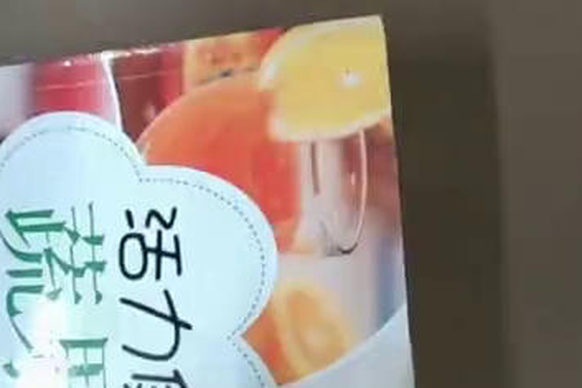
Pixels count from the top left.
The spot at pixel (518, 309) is 0.00 metres above the table.
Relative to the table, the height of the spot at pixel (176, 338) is 0.06 metres.
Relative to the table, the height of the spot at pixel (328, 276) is 0.06 metres.
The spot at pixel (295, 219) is 0.06 metres above the table.
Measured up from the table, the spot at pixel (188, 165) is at 0.06 metres.
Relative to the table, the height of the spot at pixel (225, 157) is 0.06 metres.
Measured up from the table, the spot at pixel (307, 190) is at 0.06 metres.
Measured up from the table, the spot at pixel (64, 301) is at 0.06 metres.
